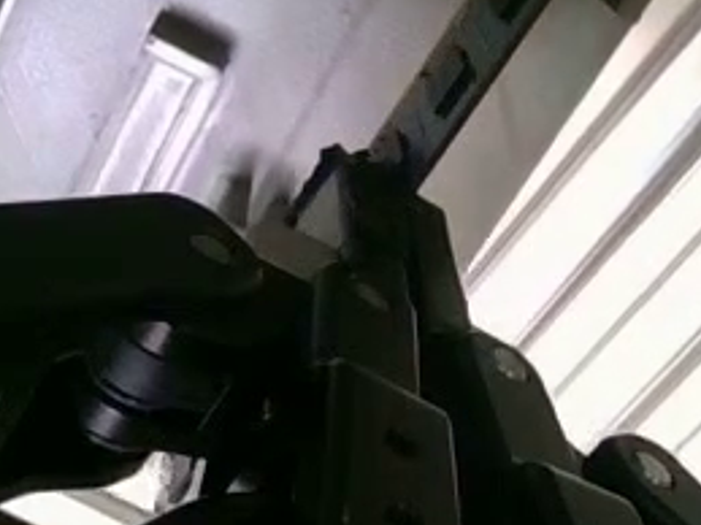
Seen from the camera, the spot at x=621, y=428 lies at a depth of 28.4 centimetres.
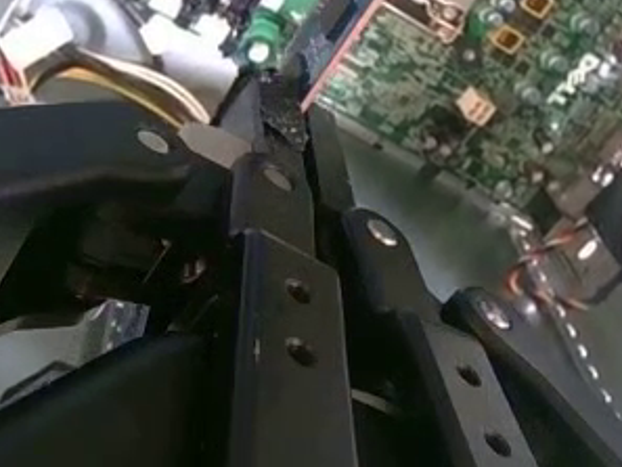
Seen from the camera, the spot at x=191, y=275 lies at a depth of 11.0 centimetres.
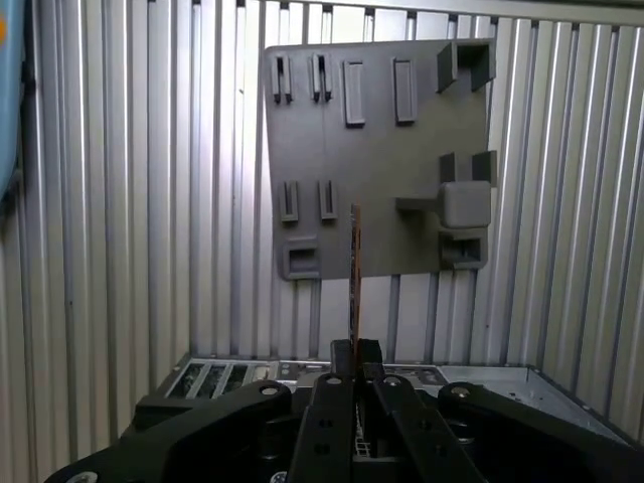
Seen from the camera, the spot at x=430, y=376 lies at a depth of 36.8 centimetres.
